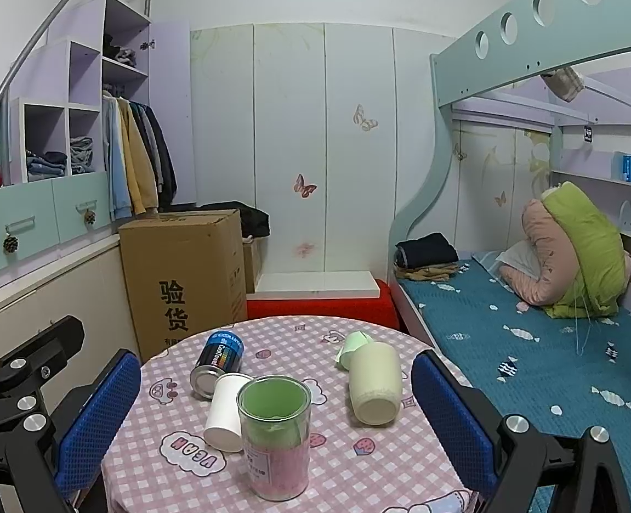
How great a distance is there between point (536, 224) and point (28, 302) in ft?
6.728

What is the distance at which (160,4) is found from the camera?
1.490 meters

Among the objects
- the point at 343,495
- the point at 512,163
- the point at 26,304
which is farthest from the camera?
the point at 512,163

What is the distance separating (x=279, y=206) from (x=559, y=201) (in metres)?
1.504

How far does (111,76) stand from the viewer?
135.4 centimetres

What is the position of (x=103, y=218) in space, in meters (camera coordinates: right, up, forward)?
(-0.885, 0.166, 1.221)

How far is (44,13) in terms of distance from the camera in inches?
35.93

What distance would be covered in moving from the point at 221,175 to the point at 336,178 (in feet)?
2.117

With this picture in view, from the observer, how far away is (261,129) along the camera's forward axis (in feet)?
5.740

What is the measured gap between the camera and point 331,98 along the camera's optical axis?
1.714 meters

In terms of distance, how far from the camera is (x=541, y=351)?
3.256 ft

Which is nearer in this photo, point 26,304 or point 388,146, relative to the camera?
point 26,304

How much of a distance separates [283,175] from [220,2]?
3.768ft

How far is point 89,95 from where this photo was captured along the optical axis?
3.666 feet

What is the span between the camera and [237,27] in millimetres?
1577

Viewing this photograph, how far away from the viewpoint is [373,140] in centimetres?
178.2

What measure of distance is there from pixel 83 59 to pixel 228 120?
87.0 centimetres

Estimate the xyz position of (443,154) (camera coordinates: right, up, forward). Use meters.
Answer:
(0.738, 0.572, 1.772)

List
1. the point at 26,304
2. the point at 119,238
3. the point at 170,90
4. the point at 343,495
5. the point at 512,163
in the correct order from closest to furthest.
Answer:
the point at 343,495, the point at 26,304, the point at 119,238, the point at 170,90, the point at 512,163

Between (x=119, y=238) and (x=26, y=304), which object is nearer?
(x=26, y=304)

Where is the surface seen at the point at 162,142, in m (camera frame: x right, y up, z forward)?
(-0.794, 0.607, 1.587)

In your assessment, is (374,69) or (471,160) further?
(471,160)

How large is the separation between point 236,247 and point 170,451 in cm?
109.7
